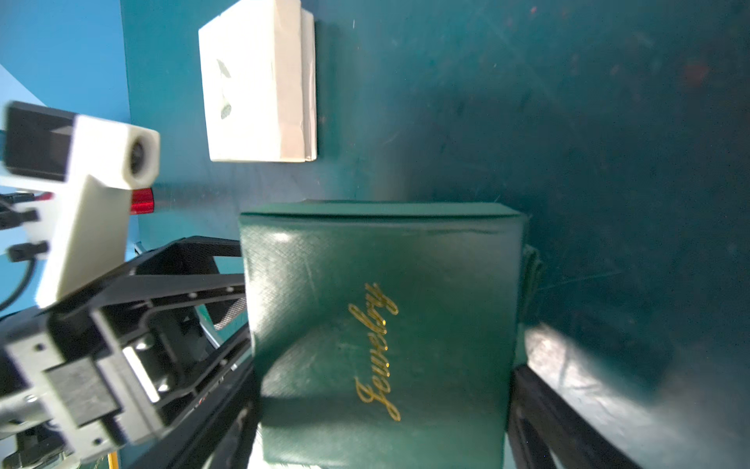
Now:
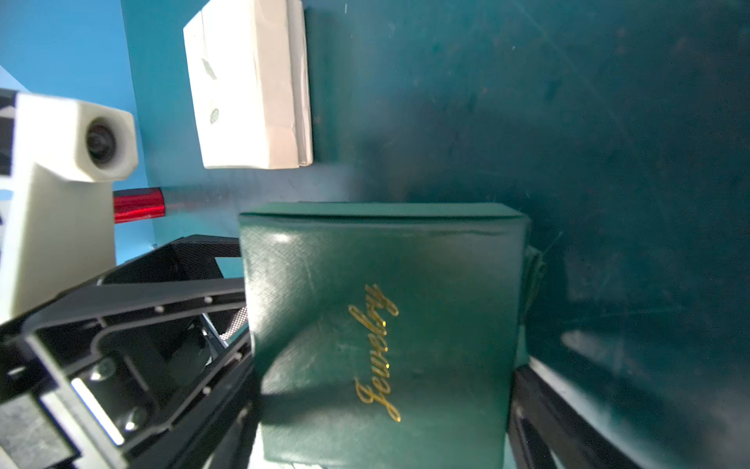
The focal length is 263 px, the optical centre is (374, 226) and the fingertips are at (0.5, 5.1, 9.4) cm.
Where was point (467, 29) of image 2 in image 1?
[458, 48]
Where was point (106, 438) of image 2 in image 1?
[145, 397]
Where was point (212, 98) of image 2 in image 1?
[225, 95]
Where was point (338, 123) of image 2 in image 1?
[342, 122]
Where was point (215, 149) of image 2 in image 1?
[223, 143]
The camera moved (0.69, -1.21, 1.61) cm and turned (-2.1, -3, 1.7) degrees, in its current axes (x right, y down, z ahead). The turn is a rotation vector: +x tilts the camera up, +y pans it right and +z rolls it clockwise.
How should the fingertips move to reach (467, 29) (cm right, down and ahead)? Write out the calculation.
Match in image 1: (458, 48)
Lens distortion: small
Without the rotation = (458, 48) rotated by (2.1, 3, -1.7) degrees = (470, 27)
Shift in x = 470 − 467 = 3 px, too small to triangulate
Depth ≈ 9.8 cm
Right of the camera ≈ 3.5 cm
Down from the camera ≈ -6.9 cm
Offset = (right, down, depth) − fingertips = (3.5, -6.9, 9.8) − (0.5, 5.1, 9.4) = (3.0, -12.0, 0.4) cm
Between the fingers? no
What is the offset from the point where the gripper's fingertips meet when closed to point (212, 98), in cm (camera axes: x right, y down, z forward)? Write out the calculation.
Match in image 1: (225, 95)
Lens distortion: small
Without the rotation = (225, 95) rotated by (2.1, 3, -1.7) degrees = (236, 91)
Shift in x = 236 − 212 = 24 px
Pixels from centre = 236 − 374 = -138 px
Depth = (focal length × move right − pixels from centre × move ahead) ÷ shift = (263 × 0.69 − (-138) × 1.61) ÷ 24 = (181.47 − (-222.18)) ÷ 24 = 403.65 ÷ 24 = 16.8 cm
Right of the camera ≈ -10.4 cm
Down from the camera ≈ -7.6 cm
Offset = (right, down, depth) − fingertips = (-10.4, -7.6, 16.8) − (0.5, 5.1, 9.4) = (-10.9, -12.7, 7.4) cm
Between the fingers? no
